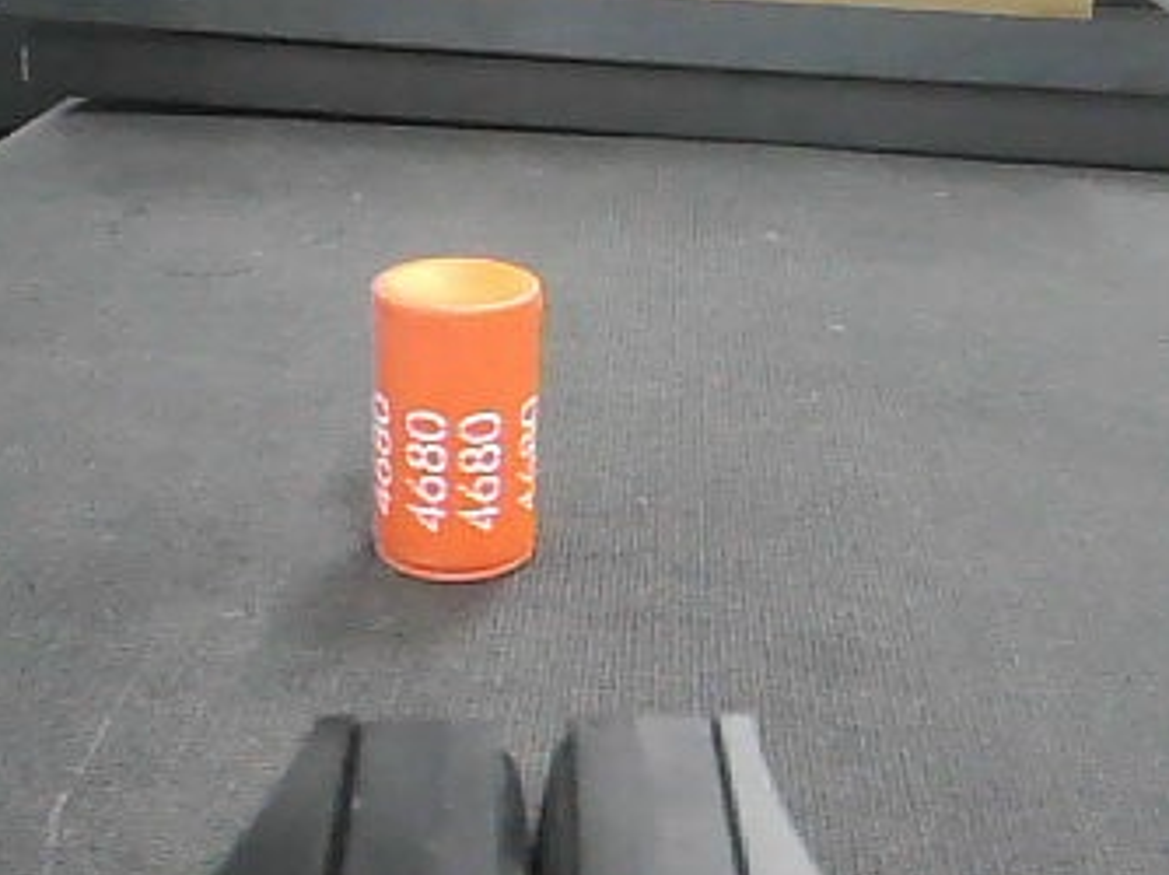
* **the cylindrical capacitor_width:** 0.043 metres
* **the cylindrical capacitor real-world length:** 0.087 metres
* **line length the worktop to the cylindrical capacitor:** 0.179 metres
